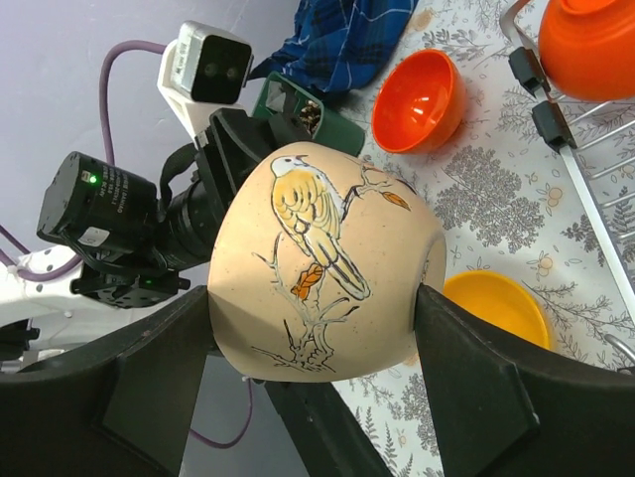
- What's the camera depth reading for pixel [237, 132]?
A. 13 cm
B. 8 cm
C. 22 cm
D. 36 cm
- C.
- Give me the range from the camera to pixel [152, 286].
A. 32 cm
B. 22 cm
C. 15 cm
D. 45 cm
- A.
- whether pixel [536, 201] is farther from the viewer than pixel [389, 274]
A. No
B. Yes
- B.
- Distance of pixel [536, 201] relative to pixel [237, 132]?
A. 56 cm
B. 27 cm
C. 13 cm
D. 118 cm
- B.
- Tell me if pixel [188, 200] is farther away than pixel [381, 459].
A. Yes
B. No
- B.
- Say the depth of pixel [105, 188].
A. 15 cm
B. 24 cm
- B.
